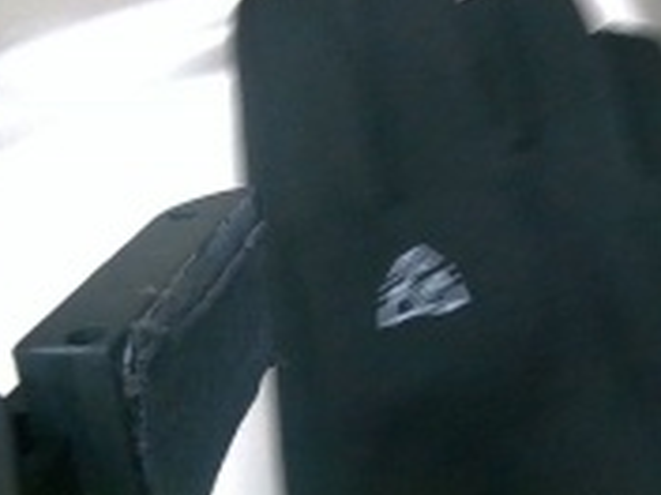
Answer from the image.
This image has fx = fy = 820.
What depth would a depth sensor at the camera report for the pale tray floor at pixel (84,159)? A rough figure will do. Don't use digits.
Twenty-five centimetres.
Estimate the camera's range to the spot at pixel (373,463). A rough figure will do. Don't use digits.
Nineteen centimetres.
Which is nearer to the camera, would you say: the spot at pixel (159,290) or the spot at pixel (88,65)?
The spot at pixel (159,290).
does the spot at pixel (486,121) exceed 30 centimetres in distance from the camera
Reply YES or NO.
NO.
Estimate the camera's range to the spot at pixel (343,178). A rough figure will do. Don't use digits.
Twenty-two centimetres.
